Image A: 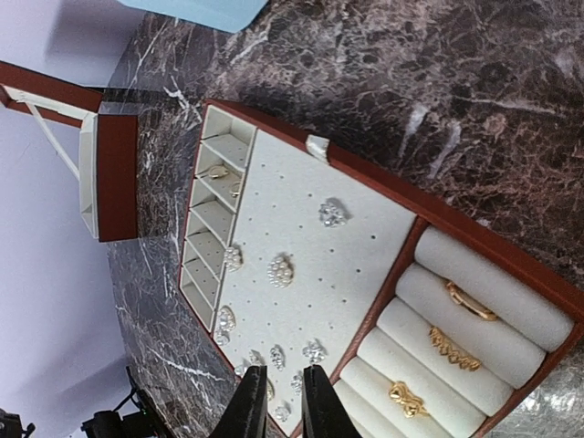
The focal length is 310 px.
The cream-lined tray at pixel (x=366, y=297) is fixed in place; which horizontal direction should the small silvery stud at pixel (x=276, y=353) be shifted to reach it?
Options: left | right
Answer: right
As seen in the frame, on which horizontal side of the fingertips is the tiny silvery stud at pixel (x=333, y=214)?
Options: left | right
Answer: right
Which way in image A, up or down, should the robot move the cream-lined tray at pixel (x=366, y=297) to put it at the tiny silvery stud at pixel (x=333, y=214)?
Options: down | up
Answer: up
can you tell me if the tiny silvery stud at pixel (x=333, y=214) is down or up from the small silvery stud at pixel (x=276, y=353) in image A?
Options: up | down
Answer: up
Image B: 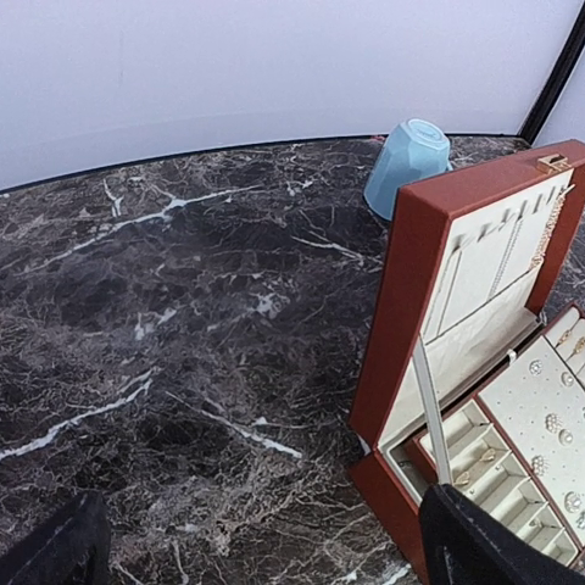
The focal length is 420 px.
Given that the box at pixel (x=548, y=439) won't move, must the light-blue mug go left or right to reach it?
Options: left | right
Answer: right
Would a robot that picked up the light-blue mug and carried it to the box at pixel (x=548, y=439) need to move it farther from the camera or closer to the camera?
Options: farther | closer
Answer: closer
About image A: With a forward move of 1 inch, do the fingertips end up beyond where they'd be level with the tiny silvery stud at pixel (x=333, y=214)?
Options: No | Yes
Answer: No
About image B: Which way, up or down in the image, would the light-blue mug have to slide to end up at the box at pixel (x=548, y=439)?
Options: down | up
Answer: down
